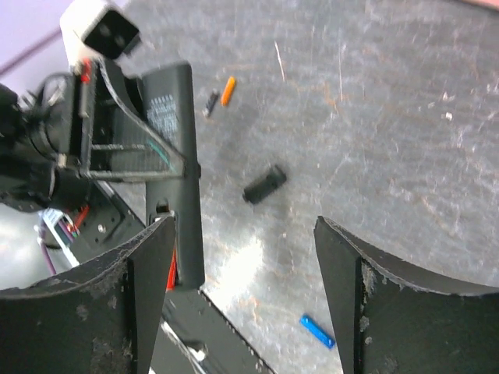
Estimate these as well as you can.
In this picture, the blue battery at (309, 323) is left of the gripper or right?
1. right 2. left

1

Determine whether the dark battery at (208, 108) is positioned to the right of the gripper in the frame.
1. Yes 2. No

2

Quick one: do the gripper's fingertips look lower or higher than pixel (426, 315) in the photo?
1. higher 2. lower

1

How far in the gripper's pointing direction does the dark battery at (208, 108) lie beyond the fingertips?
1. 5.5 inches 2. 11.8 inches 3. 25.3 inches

2

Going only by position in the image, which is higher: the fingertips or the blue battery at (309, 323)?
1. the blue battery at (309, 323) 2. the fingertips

2

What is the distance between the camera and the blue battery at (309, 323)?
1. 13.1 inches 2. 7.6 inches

1

